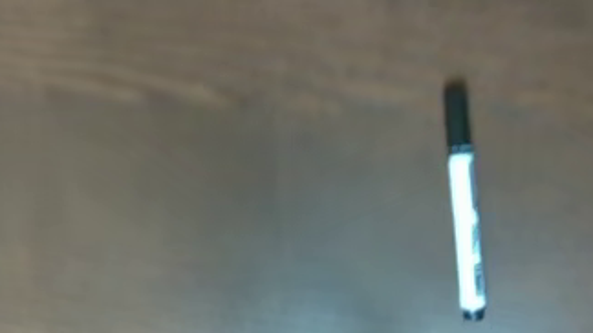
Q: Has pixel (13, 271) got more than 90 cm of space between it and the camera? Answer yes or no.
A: No
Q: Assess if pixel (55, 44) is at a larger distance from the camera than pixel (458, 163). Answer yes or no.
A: Yes
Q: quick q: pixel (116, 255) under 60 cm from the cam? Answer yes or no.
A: Yes
